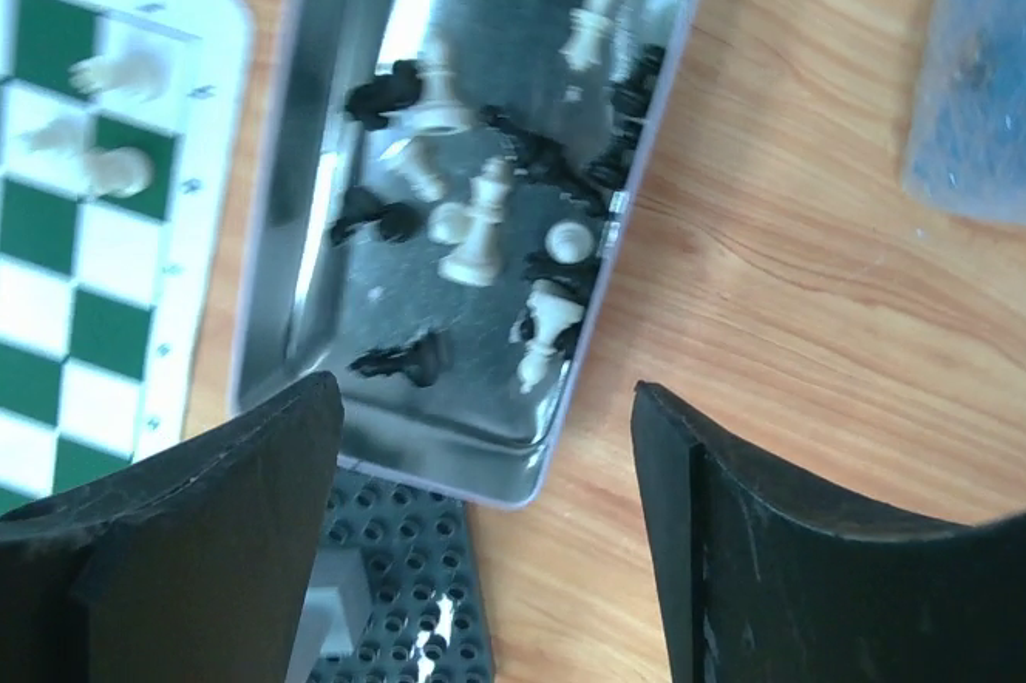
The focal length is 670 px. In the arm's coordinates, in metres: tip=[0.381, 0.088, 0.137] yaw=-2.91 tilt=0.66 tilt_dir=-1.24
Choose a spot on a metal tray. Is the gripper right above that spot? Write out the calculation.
Metal tray: pixel (455, 438)
Where the gripper would land: (519, 292)
Error right in the picture ≈ -0.028 m
Error up in the picture ≈ -0.064 m
Picture right, in the arm's axes = (cos(yaw), sin(yaw)) = (cos(-2.91), sin(-2.91)) = (-0.973, -0.230)
Picture up, in the arm's axes = (-sin(yaw), cos(yaw)) = (0.230, -0.973)
Move = error right × picture right + error up × picture up = -0.028 × (-0.973, -0.230) + (-0.064) × (0.230, -0.973) = (0.013, 0.069) m
Target = tip + move = (0.381, 0.088) + (0.013, 0.069) = (0.394, 0.157) m
Distance to move = √(0.013² + 0.069²) = 0.070 m
Lined up (within 0.02 m)? 0.070 ≥ 0.02, so no
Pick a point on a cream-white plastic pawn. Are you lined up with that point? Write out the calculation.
Cream-white plastic pawn: pixel (586, 36)
Where the gripper would land: (519, 292)
Error right in the picture ≈ 0.024 m
Error up in the picture ≈ 0.092 m
Picture right, in the arm's axes = (cos(yaw), sin(yaw)) = (cos(-2.91), sin(-2.91)) = (-0.973, -0.230)
Picture up, in the arm's axes = (-sin(yaw), cos(yaw)) = (0.230, -0.973)
Move = error right × picture right + error up × picture up = 0.024 × (-0.973, -0.230) + 0.092 × (0.230, -0.973) = (-0.002, -0.095) m
Target = tip + move = (0.381, 0.088) + (-0.002, -0.095) = (0.379, -0.007) m
Distance to move = √((-0.002)² + (-0.095)²) = 0.095 m
Lined up (within 0.02 m)? 0.095 ≥ 0.02, so no
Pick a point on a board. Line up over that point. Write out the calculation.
Board: pixel (59, 272)
Where the gripper would land: (519, 292)
Error right in the picture ≈ -0.198 m
Error up in the picture ≈ 0.006 m
Picture right, in the arm's axes = (cos(yaw), sin(yaw)) = (cos(-2.91), sin(-2.91)) = (-0.973, -0.230)
Picture up, in the arm's axes = (-sin(yaw), cos(yaw)) = (0.230, -0.973)
Move = error right × picture right + error up × picture up = -0.198 × (-0.973, -0.230) + 0.006 × (0.230, -0.973) = (0.194, 0.040) m
Target = tip + move = (0.381, 0.088) + (0.194, 0.040) = (0.575, 0.128) m
Distance to move = √(0.194² + 0.040²) = 0.198 m
Lined up before moving (within 0.02 m)? 0.198 ≥ 0.02, so no
